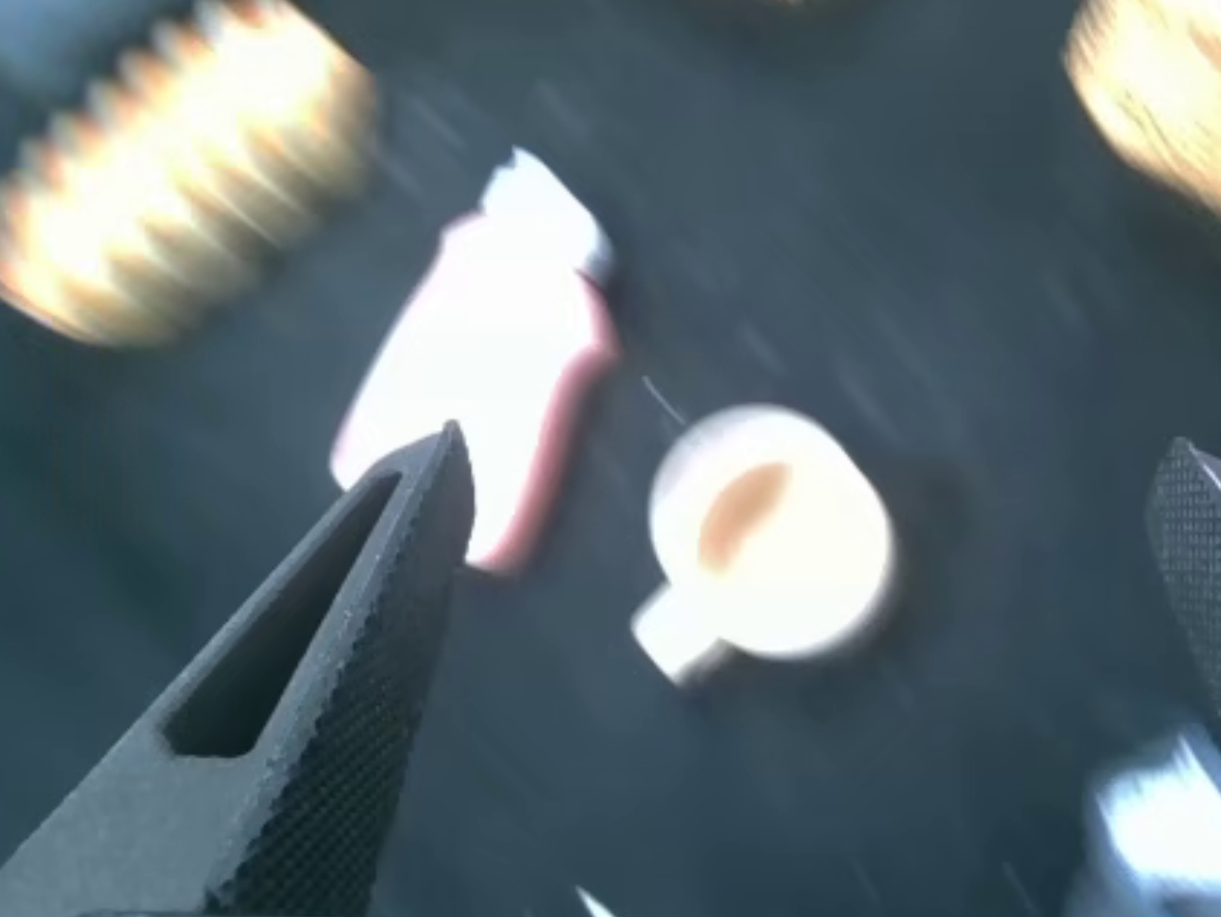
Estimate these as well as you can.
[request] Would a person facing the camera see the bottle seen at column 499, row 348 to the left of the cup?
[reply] No
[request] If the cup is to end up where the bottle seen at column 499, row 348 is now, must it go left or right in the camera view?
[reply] Left
